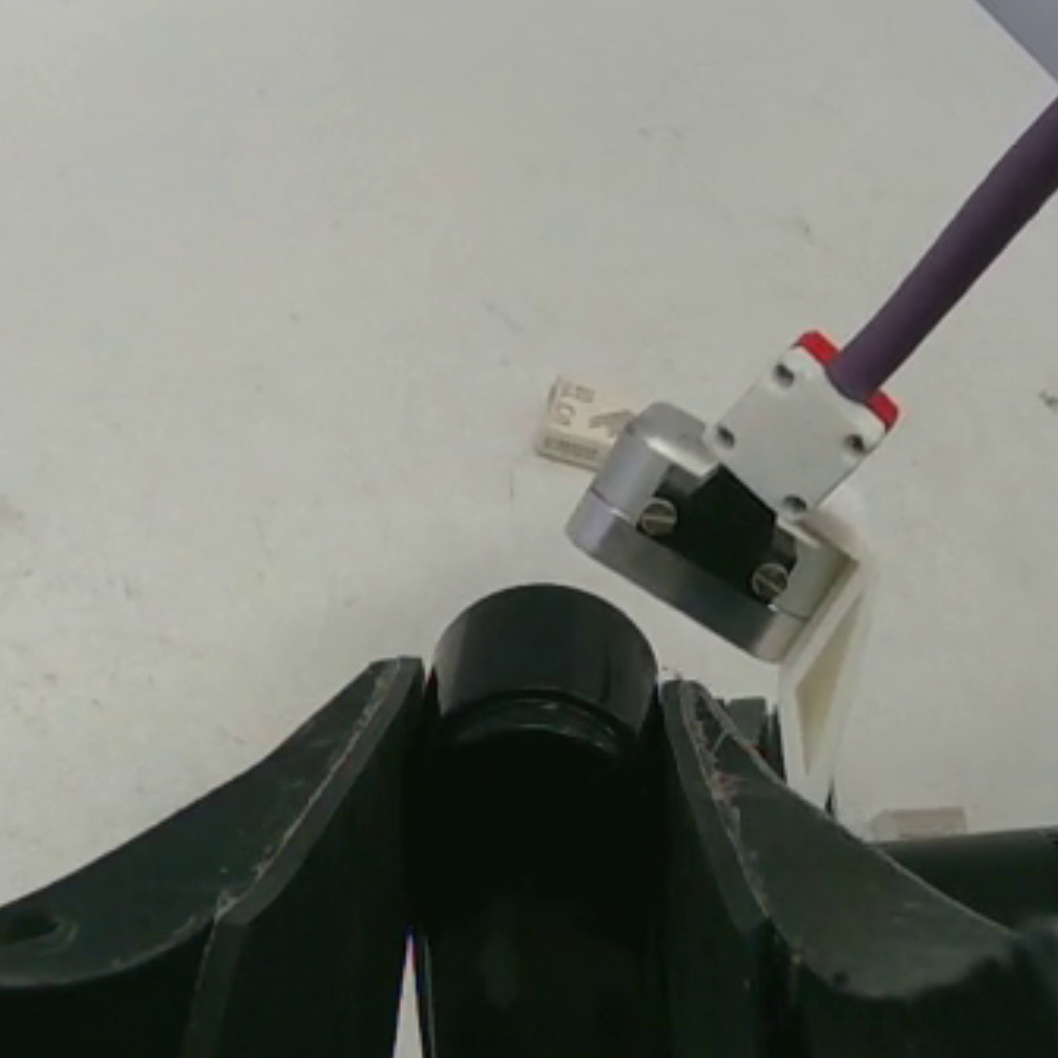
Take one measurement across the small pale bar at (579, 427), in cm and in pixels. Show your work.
True span: about 3.2 cm
Edge pixels: (563, 462), (596, 391)
Span in pixels = sqrt((596 - 563)^2 + (462 - 391)^2) = 78 px
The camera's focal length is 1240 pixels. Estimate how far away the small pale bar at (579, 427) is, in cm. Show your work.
Depth = focal length * true span / span in pixels = 1240 * 3.2 / 78 = 50.9 cm
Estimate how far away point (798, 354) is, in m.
0.17
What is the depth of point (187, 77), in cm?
54.6
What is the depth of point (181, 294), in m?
0.48
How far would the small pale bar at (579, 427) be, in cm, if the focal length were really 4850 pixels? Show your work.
Depth = focal length * true span / span in pixels = 4850 * 3.2 / 78 = 199.0 cm
